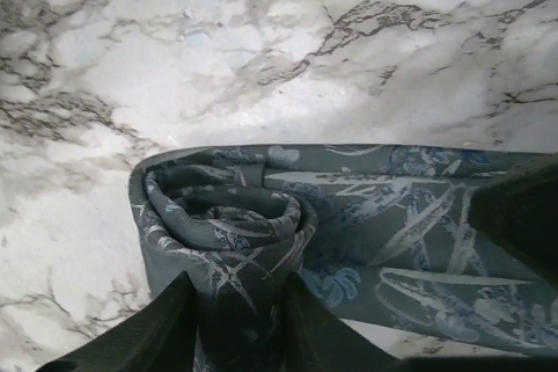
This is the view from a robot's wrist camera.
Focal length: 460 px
Q: From the fingertips, how far forward (along the gripper axis) is the rest flat at <432, 255> (centimeters)? Digits only.
A: 1.2
Q: Hey, is the hand aimed at the rest flat at <432, 255> to within about 3 centimeters?
A: No
